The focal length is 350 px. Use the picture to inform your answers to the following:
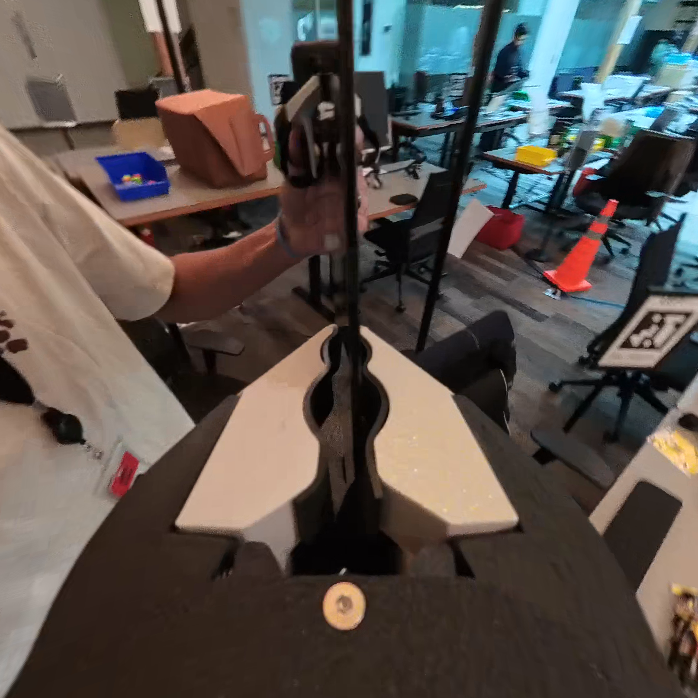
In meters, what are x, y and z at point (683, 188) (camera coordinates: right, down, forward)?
(3.381, -1.612, 3.603)

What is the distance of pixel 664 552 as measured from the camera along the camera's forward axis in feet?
2.764

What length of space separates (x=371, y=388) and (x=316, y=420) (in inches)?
0.73

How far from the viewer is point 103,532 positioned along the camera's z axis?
0.062 m

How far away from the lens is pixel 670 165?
314.1 cm

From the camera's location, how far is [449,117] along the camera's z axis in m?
4.709

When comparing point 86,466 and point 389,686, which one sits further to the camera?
point 86,466

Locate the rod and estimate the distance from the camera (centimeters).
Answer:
(346,175), 11.8 centimeters

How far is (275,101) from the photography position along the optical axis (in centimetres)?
474.9

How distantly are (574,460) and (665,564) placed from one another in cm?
29.6

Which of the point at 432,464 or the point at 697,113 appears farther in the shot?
the point at 697,113

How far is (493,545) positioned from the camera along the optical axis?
0.059 m

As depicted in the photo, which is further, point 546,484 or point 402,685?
point 546,484

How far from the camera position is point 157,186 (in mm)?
1484

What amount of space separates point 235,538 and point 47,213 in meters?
0.480

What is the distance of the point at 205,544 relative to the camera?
0.060m

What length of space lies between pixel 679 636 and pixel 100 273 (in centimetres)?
124.8

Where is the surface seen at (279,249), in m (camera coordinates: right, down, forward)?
(-0.085, -0.120, 0.435)
